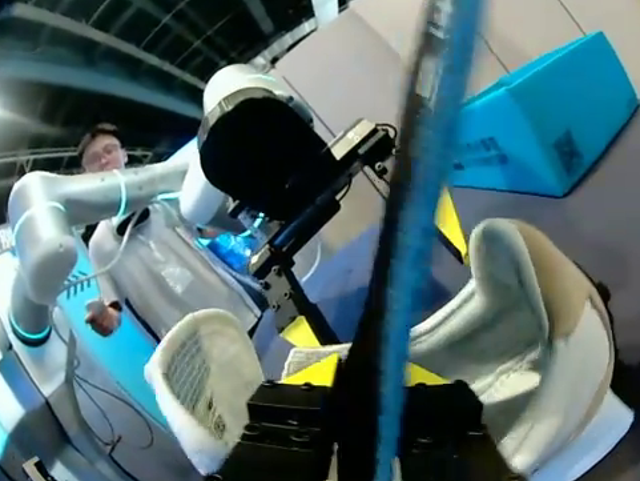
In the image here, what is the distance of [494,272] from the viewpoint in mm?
90

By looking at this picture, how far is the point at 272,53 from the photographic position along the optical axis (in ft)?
16.42

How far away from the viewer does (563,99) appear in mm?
201

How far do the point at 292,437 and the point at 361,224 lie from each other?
186.8cm

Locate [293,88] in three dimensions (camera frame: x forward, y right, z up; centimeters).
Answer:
(171.7, -21.6, 103.1)

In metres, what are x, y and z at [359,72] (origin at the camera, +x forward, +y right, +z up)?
(1.551, 0.213, 1.074)

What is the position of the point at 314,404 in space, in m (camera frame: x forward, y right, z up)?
(0.072, -0.003, -0.047)

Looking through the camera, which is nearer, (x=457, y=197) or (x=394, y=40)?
(x=457, y=197)

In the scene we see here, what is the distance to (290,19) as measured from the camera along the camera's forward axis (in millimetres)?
4428

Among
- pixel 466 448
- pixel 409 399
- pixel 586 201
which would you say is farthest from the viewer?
pixel 586 201

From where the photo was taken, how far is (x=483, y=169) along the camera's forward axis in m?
0.38

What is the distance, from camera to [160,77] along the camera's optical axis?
3.91 meters

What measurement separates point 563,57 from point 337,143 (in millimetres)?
321

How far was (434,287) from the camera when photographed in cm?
30.7

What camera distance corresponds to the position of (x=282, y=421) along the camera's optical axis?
71 mm

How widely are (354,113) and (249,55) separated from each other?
15.851 feet

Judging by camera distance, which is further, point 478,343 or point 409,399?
point 478,343

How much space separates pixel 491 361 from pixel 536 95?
11.15 inches

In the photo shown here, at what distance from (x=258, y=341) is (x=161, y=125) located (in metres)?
6.10

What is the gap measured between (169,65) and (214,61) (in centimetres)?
106.7

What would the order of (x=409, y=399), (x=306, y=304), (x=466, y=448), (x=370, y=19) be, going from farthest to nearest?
(x=370, y=19) → (x=306, y=304) → (x=409, y=399) → (x=466, y=448)

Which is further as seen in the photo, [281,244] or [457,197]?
[457,197]

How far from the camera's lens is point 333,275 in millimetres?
693
